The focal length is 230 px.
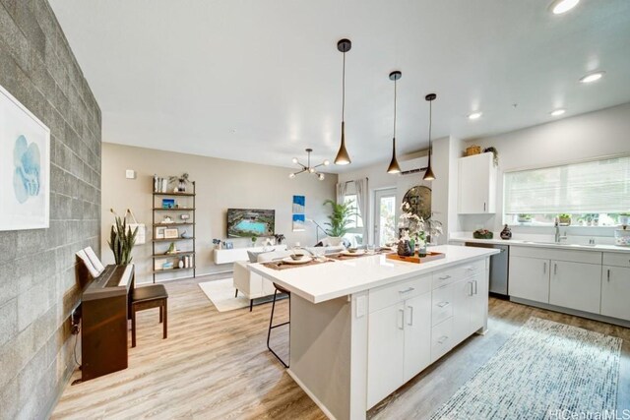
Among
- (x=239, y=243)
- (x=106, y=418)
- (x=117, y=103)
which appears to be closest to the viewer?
(x=106, y=418)

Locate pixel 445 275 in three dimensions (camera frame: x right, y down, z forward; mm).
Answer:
(1138, 575, 2031)

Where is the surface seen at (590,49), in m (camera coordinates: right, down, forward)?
(2.31, -1.35, 1.95)

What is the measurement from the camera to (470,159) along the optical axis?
4098mm

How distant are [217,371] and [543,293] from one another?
4.22m

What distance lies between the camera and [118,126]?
364 centimetres

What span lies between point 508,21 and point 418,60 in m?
0.62

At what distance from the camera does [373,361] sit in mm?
1498

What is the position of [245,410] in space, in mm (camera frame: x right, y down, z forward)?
(-482, 1394, 1617)

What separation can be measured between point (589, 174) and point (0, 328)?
18.8 ft

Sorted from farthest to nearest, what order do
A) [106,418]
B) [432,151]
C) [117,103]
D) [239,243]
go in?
[239,243], [432,151], [117,103], [106,418]

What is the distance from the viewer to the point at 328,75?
2305 mm

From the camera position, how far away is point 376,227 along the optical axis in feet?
21.0

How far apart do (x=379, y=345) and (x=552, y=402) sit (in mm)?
1379

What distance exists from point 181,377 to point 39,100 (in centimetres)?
221

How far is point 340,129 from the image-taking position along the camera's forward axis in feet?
12.2

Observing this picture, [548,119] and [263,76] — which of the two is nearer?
[263,76]

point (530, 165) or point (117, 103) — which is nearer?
point (117, 103)

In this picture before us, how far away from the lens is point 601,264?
2.82m

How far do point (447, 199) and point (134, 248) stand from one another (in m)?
5.99

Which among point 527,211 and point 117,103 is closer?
point 117,103

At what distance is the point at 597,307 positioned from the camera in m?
2.86

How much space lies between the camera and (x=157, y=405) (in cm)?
166
